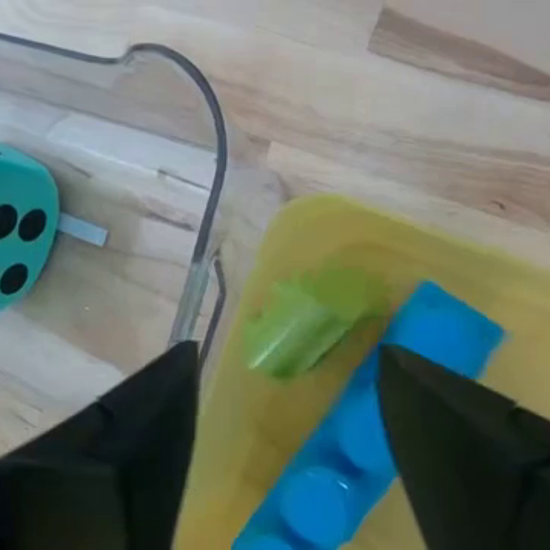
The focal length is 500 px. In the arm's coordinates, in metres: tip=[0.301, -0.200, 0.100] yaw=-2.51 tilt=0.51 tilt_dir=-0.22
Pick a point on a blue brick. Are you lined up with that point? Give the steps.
Blue brick: at (365, 428)
Where the gripper would land: (359, 326)
Error right in the image ≈ 0.010 m
Error up in the image ≈ -0.027 m
Image right, in the arm's axes = (cos(yaw), sin(yaw)) = (cos(-2.51), sin(-2.51)) = (-0.807, -0.590)
Image up, in the arm's axes = (-sin(yaw), cos(yaw)) = (0.590, -0.807)
Move = error right · image right + error up · image up = 0.010 · (-0.807, -0.590) + (-0.027) · (0.590, -0.807) = (-0.024, 0.016) m
New position = tip + move = (0.301, -0.200) + (-0.024, 0.016) = (0.277, -0.184) m
Length of the move = √((-0.024)² + 0.016²) = 0.029 m
Lined up (within 0.02 m)? 0.029 ≥ 0.02, so no
